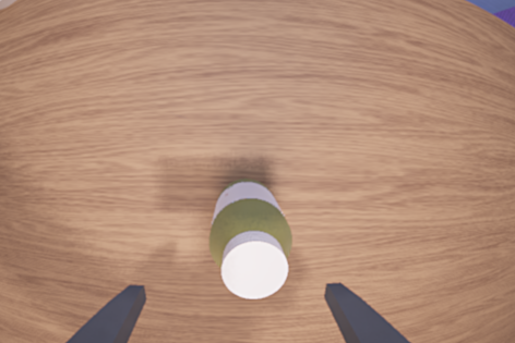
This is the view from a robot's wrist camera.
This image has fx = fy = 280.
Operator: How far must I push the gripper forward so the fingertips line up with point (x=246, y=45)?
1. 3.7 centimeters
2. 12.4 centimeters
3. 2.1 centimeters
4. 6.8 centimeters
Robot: 2
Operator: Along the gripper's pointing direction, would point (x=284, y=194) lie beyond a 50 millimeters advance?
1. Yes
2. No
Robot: 1
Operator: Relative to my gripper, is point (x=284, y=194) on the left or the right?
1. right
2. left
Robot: 1
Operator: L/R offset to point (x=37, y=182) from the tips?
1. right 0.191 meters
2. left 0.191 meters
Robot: 2
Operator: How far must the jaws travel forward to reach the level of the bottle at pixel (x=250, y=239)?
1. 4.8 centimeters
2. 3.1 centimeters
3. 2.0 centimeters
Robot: 3
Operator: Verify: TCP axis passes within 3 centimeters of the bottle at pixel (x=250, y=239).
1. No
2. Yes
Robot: 2
